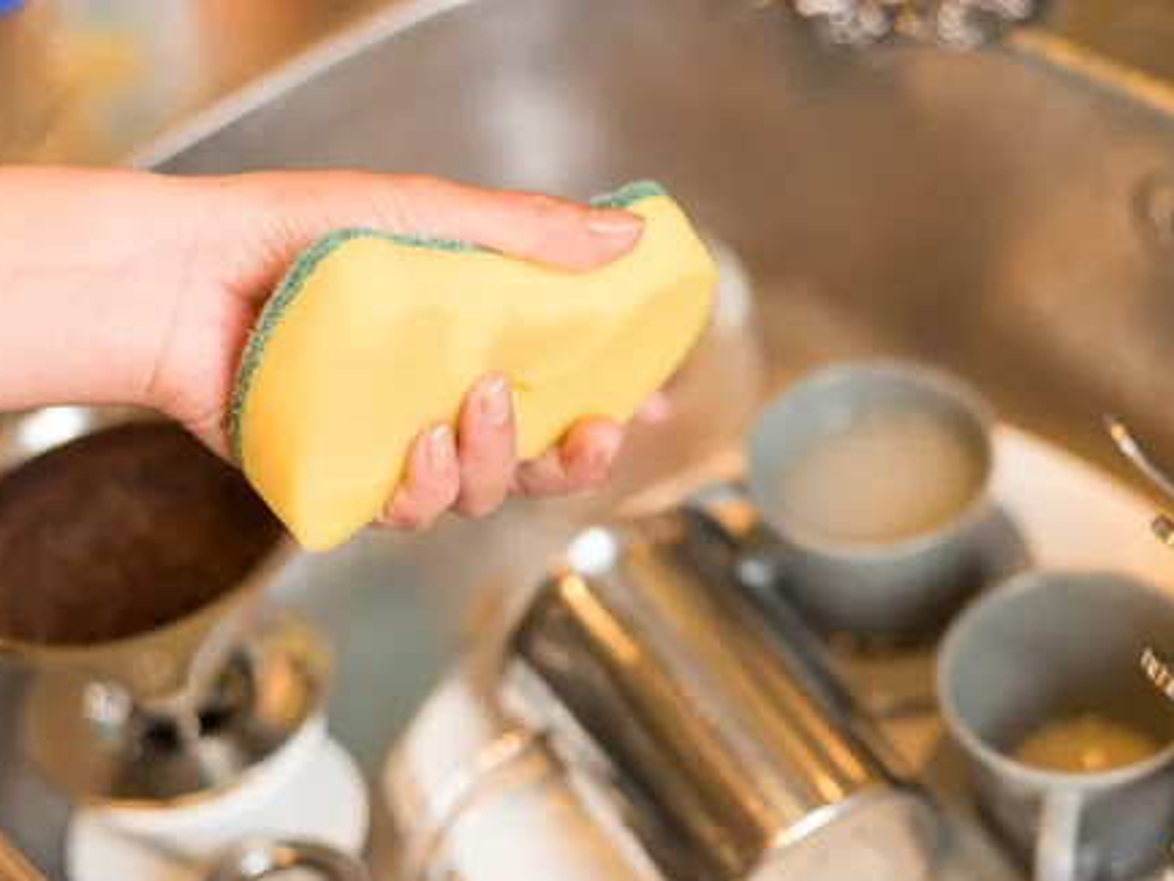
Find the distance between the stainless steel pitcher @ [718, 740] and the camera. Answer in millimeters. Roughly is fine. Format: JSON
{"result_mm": 589}
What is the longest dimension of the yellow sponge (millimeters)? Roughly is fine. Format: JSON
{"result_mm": 99}
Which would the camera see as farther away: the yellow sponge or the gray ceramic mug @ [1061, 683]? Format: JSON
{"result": "gray ceramic mug"}
